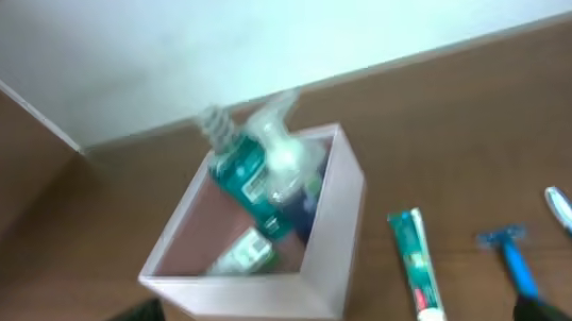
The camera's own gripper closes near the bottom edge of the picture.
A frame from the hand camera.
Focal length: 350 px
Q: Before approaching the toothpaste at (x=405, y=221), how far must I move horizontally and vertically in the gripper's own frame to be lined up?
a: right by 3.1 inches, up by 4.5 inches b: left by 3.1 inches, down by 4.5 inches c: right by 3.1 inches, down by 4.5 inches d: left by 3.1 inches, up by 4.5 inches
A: c
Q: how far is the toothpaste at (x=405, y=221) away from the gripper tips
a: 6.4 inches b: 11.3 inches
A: b
